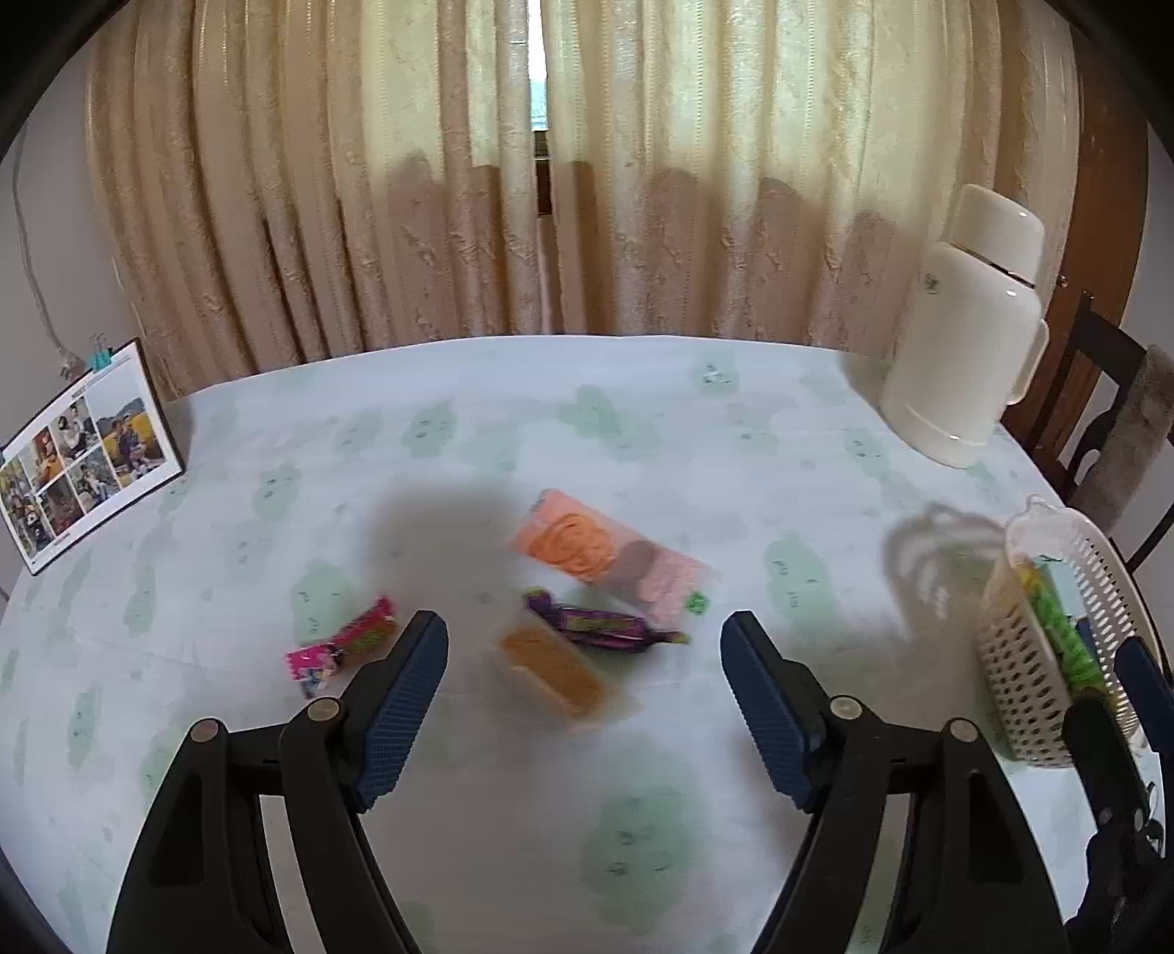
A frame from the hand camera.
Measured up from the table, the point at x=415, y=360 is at 2.7 cm.
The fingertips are 8.5 cm off the table.
